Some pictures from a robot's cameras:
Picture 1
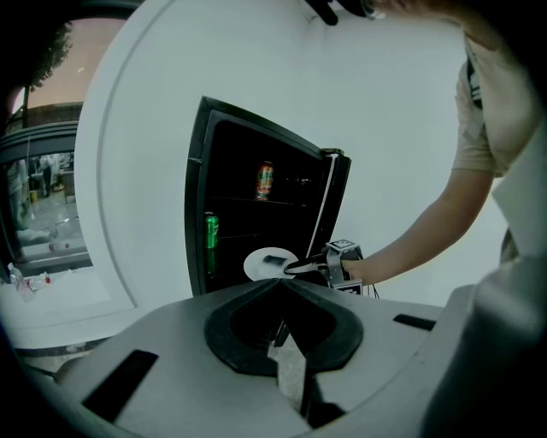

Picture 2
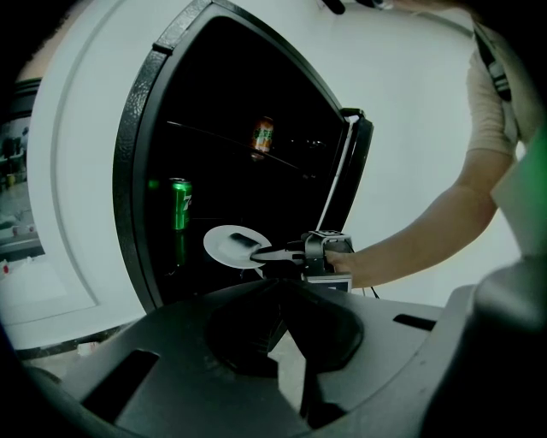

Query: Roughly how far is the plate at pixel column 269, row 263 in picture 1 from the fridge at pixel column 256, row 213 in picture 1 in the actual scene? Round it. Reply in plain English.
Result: Straight-line distance, the plate at pixel column 269, row 263 in picture 1 to the fridge at pixel column 256, row 213 in picture 1: 29 centimeters.
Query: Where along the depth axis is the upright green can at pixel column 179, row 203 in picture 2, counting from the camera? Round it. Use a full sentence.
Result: The upright green can at pixel column 179, row 203 in picture 2 has a depth from the camera of 24 centimeters.
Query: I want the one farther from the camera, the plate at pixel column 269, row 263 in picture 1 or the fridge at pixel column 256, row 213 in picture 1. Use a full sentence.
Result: In terms of distance to the camera, between the plate at pixel column 269, row 263 in picture 1 and the fridge at pixel column 256, row 213 in picture 1 the larger belongs to the fridge.
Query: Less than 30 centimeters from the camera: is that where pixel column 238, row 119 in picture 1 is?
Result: yes
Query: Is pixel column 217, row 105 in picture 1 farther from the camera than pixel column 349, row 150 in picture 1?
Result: no
